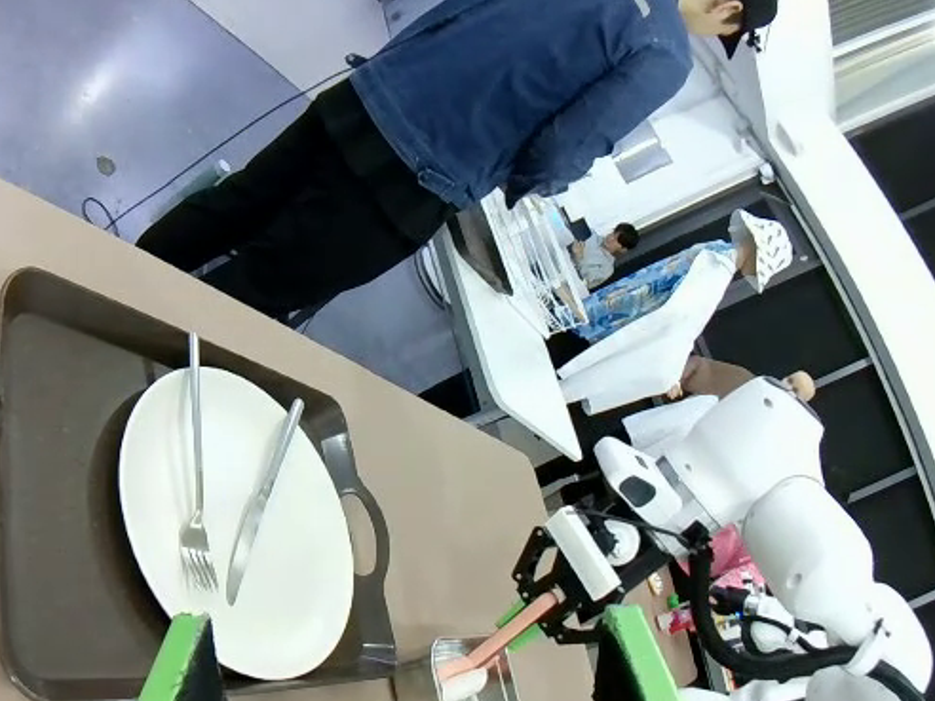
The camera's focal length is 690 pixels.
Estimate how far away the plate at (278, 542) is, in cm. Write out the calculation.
Physical size: about 25.0 cm
Edges: (170, 377), (303, 675)
Size in the image = sqrt((303 - 170)^2 + (675 - 377)^2) = 326 px
Distance = focal length * physical size / size in the image = 690 * 25.0 / 326 = 52.9 cm
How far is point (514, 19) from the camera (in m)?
0.954
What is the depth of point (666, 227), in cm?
446.9
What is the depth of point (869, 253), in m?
3.451
